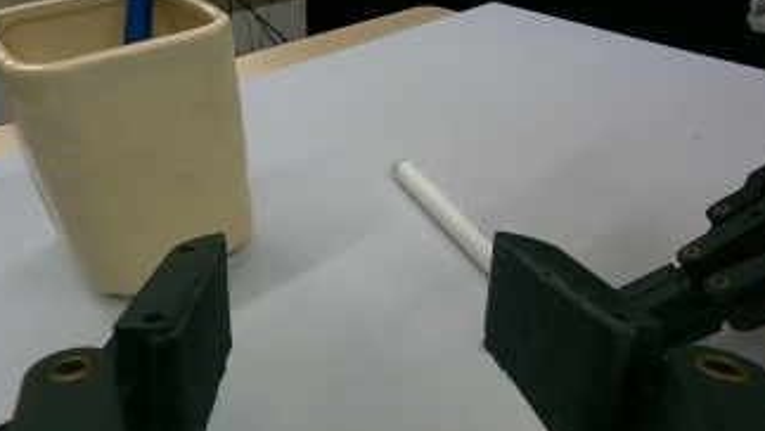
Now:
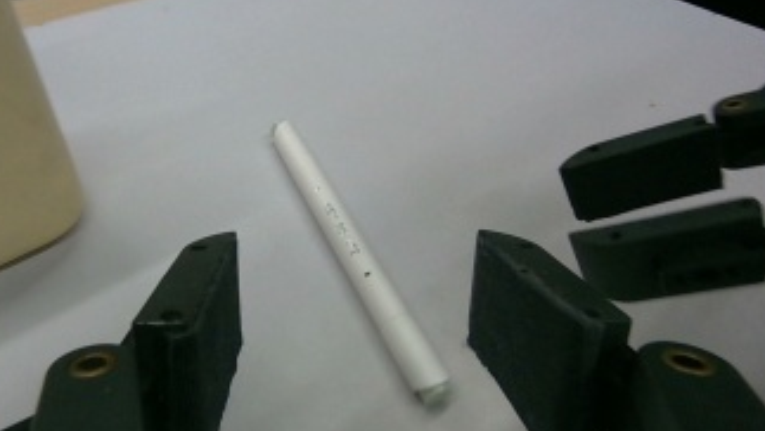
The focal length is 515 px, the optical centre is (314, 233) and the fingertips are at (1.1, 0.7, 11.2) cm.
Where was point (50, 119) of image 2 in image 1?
[244, 154]
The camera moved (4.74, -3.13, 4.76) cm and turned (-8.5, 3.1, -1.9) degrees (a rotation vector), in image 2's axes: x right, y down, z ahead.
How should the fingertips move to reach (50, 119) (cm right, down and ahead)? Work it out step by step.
Match in image 1: (244, 154)
Lens distortion: small
Without the rotation = (244, 154) rotated by (8.5, -3.1, 1.9) degrees = (216, 69)
Shift in x = 216 - 50 = 166 px
Pixels from centre = 216 - 314 = -98 px
Depth = (focal length · move right - pixels from centre · move ahead) / shift = (515 · 4.74 - (-98) · 4.76) / 166 = (2441.1 - (-466.48)) / 166 = 2907.58 / 166 = 17.5 cm
Right of the camera = (x - centre x) · depth / focal length = (50 - 314) · 17.5 / 515 = -9.0 cm
Down from the camera = (y - centre y) · depth / focal length = (119 - 233) · 17.5 / 515 = -3.9 cm
Offset = (right, down, depth) - fingertips = (-9.0, -3.9, 17.5) - (1.1, 0.7, 11.2) = (-10.1, -4.6, 6.3) cm
Between the fingers? no
